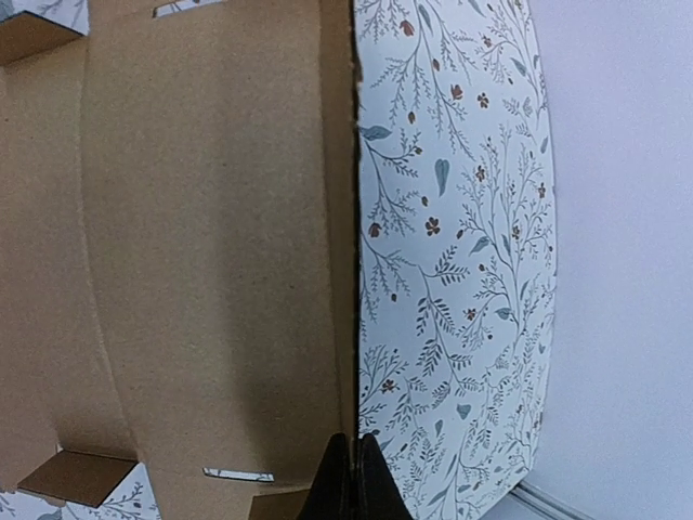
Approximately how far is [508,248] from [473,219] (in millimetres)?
71

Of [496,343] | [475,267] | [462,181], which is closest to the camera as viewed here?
[462,181]

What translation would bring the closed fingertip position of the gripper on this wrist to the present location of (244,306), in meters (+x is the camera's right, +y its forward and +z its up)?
(-0.033, 0.017, 0.038)

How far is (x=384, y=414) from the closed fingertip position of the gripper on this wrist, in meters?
0.238

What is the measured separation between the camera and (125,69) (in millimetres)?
98

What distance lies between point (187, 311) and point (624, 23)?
483 millimetres

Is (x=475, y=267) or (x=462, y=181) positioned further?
(x=475, y=267)

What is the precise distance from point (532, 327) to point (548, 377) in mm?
130

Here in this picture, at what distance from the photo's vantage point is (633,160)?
1.058 ft

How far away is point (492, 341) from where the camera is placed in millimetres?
383

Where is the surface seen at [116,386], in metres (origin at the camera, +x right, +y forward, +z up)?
(-0.086, 0.113, -0.047)

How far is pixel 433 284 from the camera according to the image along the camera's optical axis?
319 mm

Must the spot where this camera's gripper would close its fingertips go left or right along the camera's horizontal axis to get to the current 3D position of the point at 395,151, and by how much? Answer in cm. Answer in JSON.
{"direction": "right", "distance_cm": 3.5}

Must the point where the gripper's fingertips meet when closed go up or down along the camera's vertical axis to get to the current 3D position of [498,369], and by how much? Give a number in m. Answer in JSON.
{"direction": "down", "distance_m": 0.080}

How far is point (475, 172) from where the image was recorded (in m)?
0.329

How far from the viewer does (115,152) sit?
0.102m

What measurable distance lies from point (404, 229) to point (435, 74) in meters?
0.140

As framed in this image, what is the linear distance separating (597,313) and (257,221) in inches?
18.58

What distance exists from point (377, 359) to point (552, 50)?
41.6 cm

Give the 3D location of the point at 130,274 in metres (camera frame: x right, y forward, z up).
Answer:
(-0.072, 0.108, -0.005)

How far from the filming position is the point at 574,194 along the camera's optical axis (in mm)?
401

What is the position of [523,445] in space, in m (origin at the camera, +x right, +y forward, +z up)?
(0.280, 0.494, -0.300)

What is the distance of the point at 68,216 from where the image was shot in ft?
0.338

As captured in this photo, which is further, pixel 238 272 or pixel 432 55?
pixel 432 55

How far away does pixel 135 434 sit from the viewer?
0.116m

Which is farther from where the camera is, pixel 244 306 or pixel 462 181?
pixel 462 181

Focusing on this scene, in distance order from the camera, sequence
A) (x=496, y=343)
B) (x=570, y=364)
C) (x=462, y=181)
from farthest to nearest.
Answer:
(x=570, y=364) > (x=496, y=343) > (x=462, y=181)
